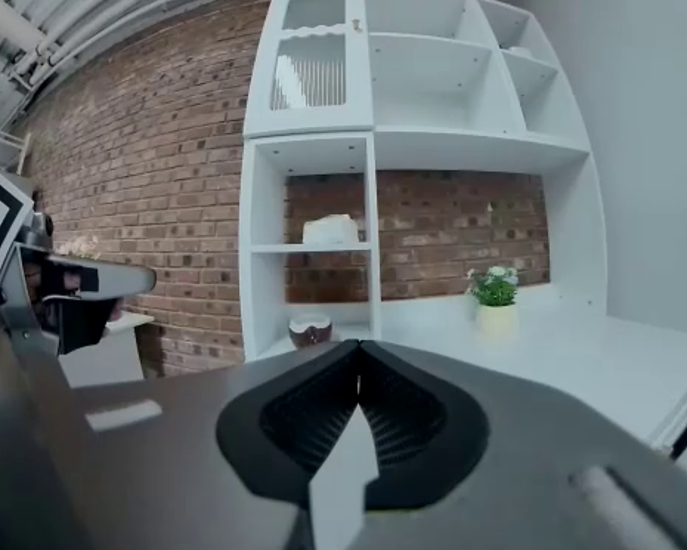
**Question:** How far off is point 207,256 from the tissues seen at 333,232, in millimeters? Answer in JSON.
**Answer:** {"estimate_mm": 579}

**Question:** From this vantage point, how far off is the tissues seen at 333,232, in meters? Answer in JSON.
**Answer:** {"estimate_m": 0.451}

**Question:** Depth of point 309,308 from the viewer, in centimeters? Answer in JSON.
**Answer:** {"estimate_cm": 69.3}

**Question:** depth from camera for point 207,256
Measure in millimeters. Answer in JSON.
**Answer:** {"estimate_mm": 771}

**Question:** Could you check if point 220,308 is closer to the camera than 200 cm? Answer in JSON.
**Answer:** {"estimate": true}

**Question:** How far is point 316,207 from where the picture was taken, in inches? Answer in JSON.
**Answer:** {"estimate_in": 29.0}

